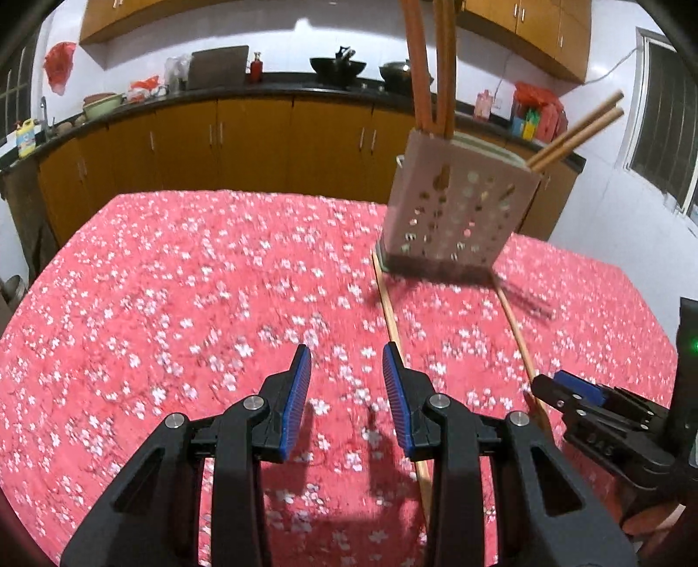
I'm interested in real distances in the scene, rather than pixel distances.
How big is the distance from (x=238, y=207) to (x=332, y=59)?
125.4 cm

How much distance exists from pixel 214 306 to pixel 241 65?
182.1 centimetres

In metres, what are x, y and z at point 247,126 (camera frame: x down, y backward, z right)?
(-0.758, -1.076, -0.487)

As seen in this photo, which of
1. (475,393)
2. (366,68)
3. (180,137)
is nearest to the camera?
(475,393)

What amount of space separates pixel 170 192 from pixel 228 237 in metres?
0.184

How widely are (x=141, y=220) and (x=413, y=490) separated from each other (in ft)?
1.371

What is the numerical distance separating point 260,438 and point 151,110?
1.606 metres

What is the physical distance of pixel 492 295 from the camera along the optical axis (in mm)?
271

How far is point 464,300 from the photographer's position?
25.8 centimetres

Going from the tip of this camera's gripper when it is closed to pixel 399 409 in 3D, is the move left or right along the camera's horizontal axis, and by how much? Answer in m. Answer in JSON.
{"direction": "right", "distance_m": 0.017}

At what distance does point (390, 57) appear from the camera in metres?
1.277

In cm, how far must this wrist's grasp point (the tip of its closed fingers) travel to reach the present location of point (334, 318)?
8.8

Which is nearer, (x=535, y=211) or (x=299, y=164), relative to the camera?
(x=299, y=164)

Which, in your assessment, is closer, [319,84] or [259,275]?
[259,275]

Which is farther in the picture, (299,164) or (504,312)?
(299,164)

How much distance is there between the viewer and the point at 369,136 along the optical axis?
118.1cm

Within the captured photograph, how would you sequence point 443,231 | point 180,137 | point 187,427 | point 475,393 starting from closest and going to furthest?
point 187,427 → point 475,393 → point 443,231 → point 180,137

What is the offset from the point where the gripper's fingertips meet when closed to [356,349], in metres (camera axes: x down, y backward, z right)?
(0.015, -0.068, 0.006)

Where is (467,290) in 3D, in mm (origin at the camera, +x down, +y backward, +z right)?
(8, -272, 129)

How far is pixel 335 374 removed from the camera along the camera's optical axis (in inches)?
7.06

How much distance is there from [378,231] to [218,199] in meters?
0.230

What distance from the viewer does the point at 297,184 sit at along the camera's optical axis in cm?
132.9

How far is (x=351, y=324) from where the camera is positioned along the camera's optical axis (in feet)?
0.710

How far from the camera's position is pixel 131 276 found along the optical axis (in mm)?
209

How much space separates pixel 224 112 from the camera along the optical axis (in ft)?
3.304

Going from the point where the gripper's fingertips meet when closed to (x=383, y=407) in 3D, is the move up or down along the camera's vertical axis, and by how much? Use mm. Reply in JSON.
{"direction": "down", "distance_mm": 48}

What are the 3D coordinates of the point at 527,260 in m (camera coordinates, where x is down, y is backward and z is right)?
(-0.035, -0.352, 0.279)
